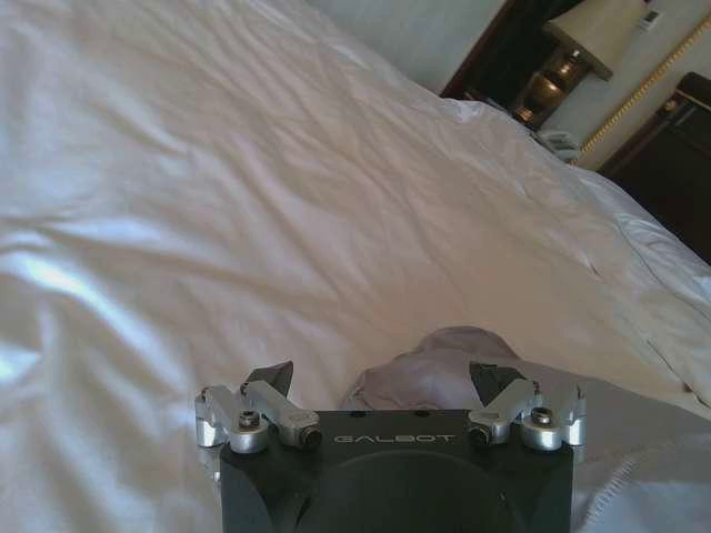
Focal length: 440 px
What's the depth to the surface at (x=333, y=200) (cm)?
48.7 cm
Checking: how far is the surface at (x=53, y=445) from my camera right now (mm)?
190 mm
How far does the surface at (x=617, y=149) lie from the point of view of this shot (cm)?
217.8 cm
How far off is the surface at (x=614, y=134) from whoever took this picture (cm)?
221.7 cm
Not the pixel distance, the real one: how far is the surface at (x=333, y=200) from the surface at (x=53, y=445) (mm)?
352 mm
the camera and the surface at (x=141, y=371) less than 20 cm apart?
no
